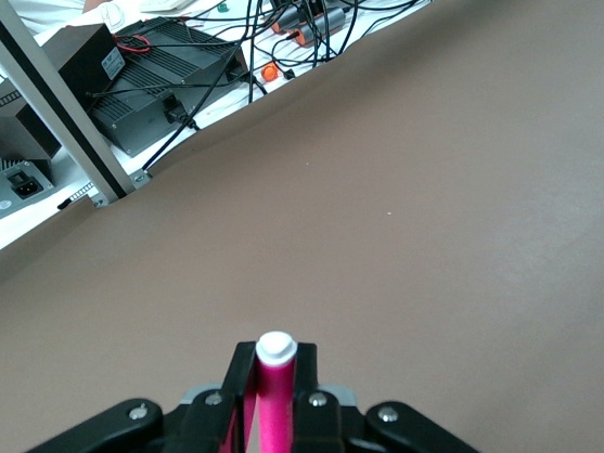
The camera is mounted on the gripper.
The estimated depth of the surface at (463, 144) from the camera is 503 mm.
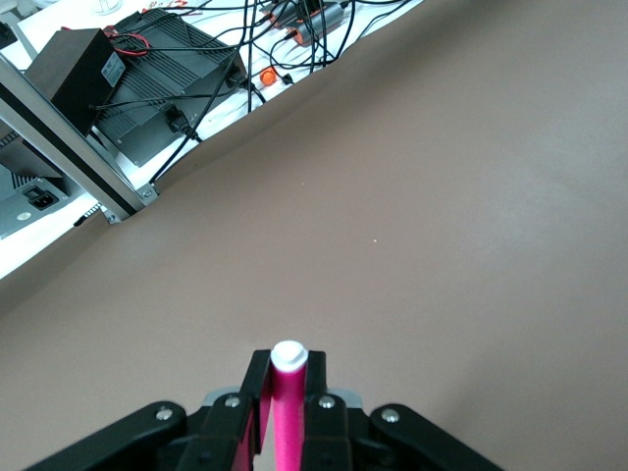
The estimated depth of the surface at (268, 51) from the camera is 685 mm.
